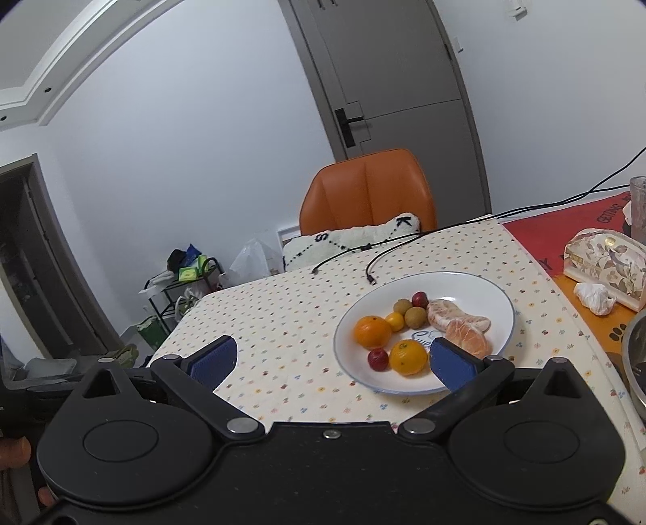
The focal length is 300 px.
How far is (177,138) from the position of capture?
1669 millimetres

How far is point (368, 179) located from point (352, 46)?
104.2 cm

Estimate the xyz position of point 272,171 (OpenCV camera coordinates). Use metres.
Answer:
(-0.358, -0.579, 1.739)

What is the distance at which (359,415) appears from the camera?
0.273 m

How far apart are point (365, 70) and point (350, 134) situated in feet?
1.295

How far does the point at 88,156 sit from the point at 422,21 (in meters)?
2.582

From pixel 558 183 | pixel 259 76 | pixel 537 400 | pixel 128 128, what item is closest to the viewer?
pixel 537 400

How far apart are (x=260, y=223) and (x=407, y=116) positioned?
112.0 centimetres

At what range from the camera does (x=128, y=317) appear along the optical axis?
2363 millimetres

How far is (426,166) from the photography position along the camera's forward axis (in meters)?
1.645

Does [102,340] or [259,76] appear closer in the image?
[259,76]

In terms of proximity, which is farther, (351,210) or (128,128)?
(128,128)

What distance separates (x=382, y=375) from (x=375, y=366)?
0.043 ft

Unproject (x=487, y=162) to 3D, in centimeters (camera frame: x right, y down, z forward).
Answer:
(90.8, -60.9, 152.8)

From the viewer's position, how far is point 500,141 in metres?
1.257

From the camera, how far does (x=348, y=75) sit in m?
1.454

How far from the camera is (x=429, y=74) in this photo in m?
1.403

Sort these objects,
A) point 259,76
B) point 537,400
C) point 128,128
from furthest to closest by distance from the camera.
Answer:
point 128,128 > point 259,76 > point 537,400

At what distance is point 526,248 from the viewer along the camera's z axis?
42.9 centimetres

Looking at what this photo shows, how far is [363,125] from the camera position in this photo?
157.6 centimetres

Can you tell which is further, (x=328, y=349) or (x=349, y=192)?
(x=349, y=192)

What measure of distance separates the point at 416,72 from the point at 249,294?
5.054ft

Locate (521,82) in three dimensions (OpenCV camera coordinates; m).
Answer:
(0.743, -0.722, 0.840)
